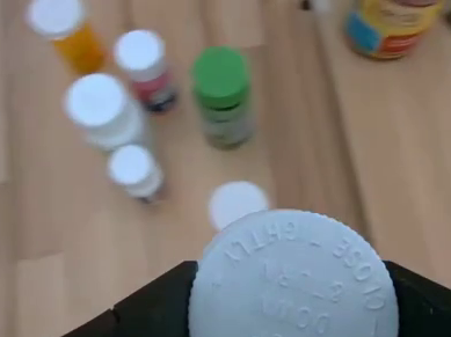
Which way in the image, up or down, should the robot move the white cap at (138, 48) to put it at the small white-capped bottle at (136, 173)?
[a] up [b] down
b
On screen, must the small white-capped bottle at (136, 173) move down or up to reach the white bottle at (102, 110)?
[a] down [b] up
b
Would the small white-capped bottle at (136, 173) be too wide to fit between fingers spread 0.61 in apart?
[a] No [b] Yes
b
